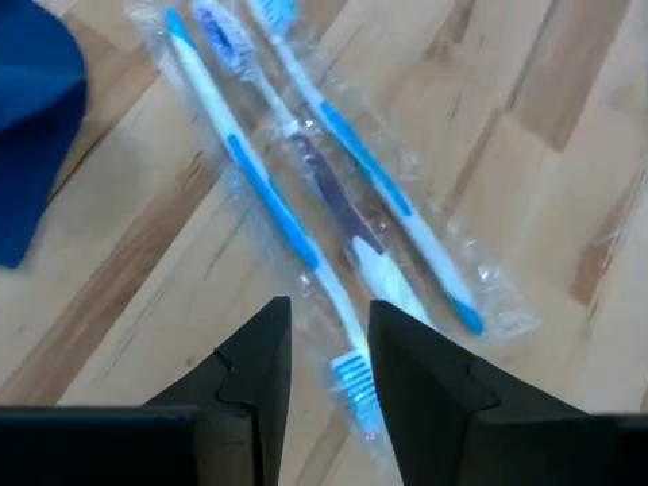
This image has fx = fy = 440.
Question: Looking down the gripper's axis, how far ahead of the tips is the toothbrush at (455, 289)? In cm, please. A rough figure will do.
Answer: About 7 cm

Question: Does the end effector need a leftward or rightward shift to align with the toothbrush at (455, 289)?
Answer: Right

